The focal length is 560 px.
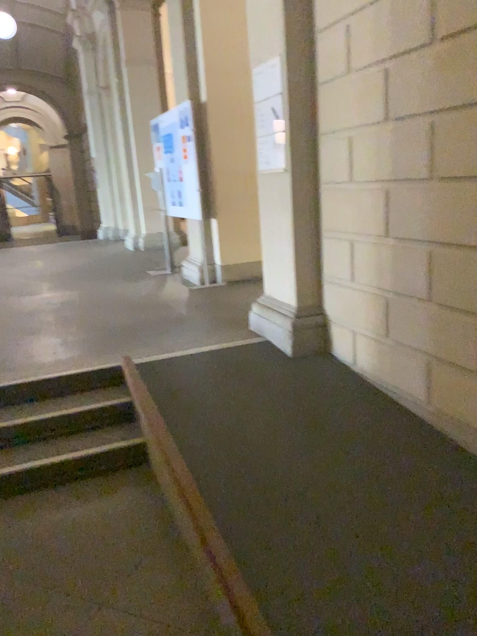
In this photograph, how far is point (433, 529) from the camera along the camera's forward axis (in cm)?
207

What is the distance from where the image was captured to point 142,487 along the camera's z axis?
293 cm

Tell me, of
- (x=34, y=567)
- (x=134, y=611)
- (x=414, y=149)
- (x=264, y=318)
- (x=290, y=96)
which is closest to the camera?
(x=134, y=611)

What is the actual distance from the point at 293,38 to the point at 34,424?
2.79 meters

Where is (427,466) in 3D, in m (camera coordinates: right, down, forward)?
(0.83, 0.65, 2.45)

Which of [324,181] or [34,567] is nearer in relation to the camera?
[34,567]

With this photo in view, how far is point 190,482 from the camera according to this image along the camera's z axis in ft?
7.67

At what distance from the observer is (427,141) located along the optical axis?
100 inches

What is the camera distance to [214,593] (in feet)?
6.98

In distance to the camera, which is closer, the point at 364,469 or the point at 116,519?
the point at 364,469

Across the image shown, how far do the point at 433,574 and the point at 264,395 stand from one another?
1467 mm

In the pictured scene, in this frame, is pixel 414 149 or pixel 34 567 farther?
pixel 414 149

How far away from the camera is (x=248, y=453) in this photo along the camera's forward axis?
2.62 meters

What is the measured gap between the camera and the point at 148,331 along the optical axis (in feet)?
14.6

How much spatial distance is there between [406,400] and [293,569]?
1357 mm

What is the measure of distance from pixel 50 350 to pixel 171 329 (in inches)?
36.5

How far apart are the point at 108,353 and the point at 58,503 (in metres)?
1.35

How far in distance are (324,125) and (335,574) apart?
8.23 ft

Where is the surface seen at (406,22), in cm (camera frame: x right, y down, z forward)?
(77, -136, 256)

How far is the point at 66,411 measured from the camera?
3.35 meters

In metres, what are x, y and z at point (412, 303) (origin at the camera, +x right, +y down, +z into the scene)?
(0.88, -0.08, 2.85)

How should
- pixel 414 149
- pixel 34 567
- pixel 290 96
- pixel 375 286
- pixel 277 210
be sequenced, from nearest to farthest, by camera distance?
pixel 34 567
pixel 414 149
pixel 375 286
pixel 290 96
pixel 277 210

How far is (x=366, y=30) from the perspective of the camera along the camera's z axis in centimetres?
285
